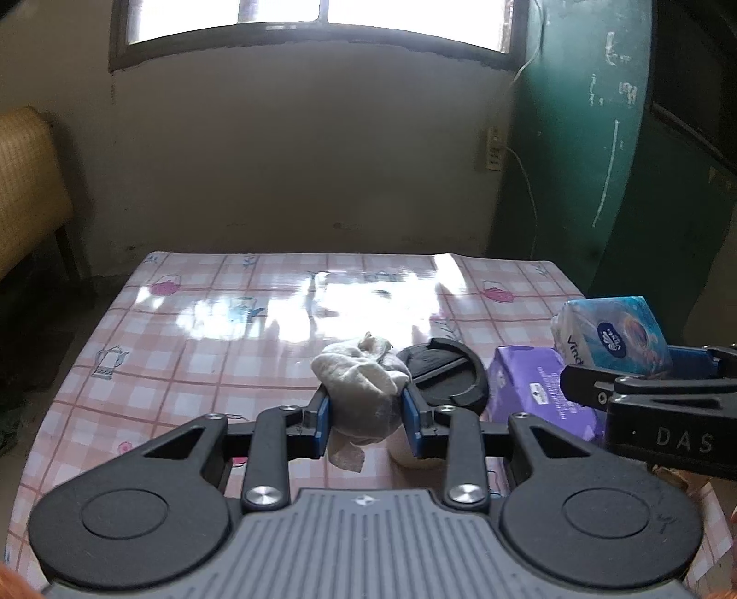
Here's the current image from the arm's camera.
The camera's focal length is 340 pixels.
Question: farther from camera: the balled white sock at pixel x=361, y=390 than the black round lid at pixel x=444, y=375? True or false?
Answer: False

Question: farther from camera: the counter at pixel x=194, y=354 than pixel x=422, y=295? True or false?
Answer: False

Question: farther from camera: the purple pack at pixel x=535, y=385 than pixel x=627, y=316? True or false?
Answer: True

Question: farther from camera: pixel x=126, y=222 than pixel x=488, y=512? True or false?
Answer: True

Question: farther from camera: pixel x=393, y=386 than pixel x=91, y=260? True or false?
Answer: False

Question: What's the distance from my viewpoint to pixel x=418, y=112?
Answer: Approximately 38.6 inches

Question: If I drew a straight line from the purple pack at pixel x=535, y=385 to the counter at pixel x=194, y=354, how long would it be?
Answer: Approximately 15.7 inches

